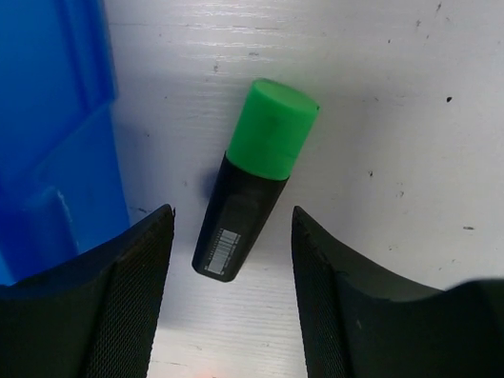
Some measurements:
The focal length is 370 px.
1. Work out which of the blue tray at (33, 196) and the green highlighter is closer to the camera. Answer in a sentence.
Of the blue tray at (33, 196) and the green highlighter, the shallower in depth is the blue tray.
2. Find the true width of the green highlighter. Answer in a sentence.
From the image, the width of the green highlighter is estimated at 2.6 cm.
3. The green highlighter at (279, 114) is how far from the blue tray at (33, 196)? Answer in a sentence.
The actual distance between the blue tray at (33, 196) and the green highlighter at (279, 114) is close to 8.0 cm.
